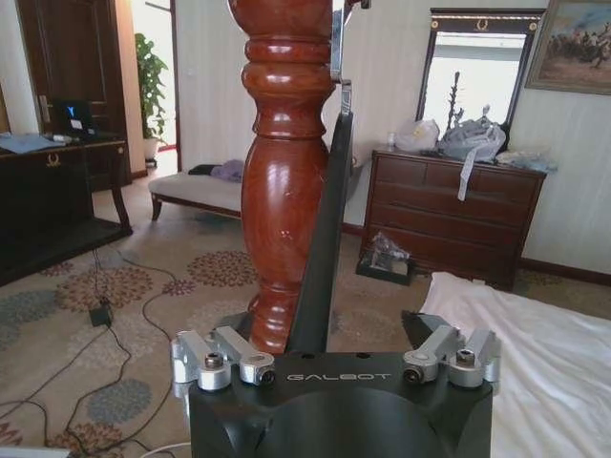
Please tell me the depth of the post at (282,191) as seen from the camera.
29 cm.
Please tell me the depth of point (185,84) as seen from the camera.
376 cm.
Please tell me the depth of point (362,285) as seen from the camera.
268 cm.
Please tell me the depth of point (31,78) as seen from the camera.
334 cm.
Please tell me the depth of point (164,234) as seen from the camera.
321 cm.
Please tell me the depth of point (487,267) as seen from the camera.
280 cm.
